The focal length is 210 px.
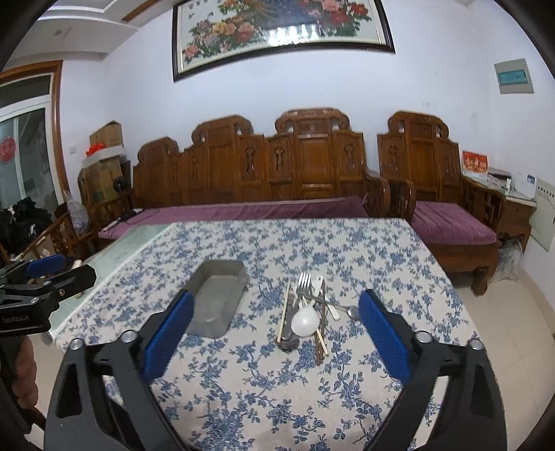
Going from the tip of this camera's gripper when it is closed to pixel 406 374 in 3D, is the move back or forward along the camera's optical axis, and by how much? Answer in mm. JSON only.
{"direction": "back", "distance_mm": 73}

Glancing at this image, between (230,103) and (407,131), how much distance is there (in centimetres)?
132.3

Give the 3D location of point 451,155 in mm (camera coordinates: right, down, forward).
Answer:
(1302, -584, 1104)

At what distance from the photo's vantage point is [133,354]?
0.197 ft

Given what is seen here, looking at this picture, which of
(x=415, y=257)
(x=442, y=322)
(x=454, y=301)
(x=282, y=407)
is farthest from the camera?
(x=415, y=257)

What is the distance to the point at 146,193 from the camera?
178.0cm

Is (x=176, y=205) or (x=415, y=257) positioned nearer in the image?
(x=415, y=257)

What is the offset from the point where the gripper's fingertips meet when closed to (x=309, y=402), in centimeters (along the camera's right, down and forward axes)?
(4.8, 21.5, 11.4)

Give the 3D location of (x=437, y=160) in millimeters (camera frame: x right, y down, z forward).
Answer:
(1165, -536, 1151)

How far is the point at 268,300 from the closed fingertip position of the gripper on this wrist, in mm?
357

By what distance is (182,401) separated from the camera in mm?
244

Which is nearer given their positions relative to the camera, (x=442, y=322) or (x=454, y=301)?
(x=442, y=322)

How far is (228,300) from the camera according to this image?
411 millimetres

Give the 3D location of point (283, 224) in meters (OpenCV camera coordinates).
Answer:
(0.027, -0.038, 0.838)

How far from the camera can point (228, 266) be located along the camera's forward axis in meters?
0.546

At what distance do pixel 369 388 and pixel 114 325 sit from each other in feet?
1.878

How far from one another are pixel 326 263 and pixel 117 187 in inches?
75.58

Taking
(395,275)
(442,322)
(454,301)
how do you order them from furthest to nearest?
(395,275)
(454,301)
(442,322)

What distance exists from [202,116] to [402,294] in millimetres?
1770

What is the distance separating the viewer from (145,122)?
159.1 centimetres

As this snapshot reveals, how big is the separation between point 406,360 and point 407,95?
5.620 feet

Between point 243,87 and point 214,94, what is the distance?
9.92 inches

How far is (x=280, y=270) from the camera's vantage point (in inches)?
22.47

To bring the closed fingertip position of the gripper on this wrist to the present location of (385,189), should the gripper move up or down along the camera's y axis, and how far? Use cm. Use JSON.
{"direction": "up", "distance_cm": 23.0}

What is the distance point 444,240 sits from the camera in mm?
778

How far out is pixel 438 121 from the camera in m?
1.063

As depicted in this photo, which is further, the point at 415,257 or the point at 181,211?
the point at 181,211
